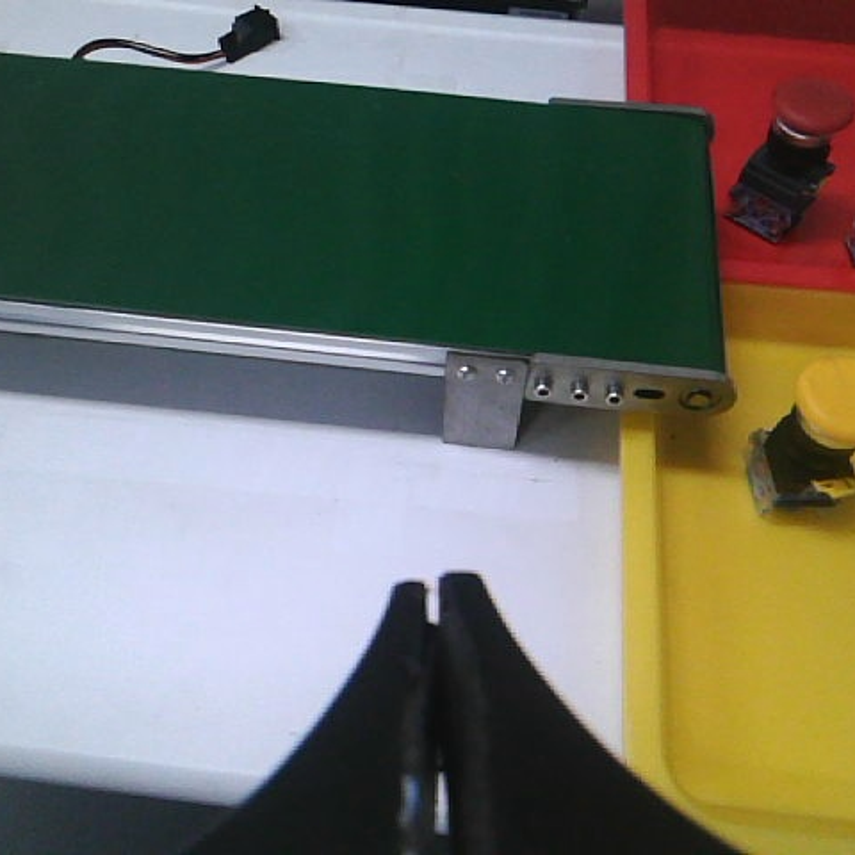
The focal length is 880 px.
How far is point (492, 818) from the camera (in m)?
0.06
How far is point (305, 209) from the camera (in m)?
0.39
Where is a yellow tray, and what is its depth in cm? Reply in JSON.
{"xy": [816, 651], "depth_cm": 35.2}
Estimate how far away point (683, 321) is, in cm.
35.4
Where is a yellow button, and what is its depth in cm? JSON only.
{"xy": [848, 401], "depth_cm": 32.4}
